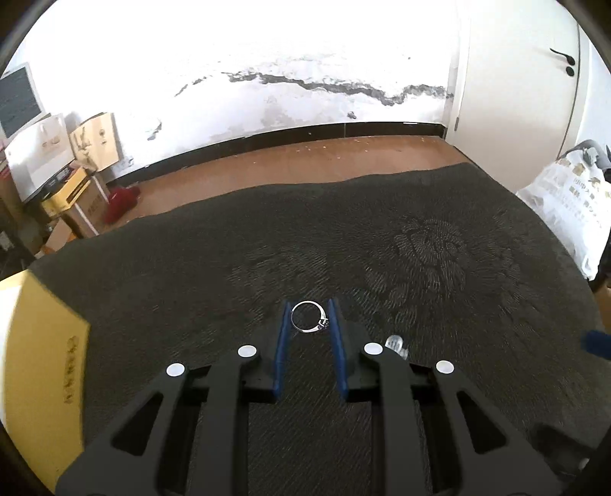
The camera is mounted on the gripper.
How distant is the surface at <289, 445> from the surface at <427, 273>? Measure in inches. Around 7.3 in.
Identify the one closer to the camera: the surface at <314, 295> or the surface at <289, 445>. The surface at <289, 445>.
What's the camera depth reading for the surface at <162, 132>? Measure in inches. Around 42.3 in.
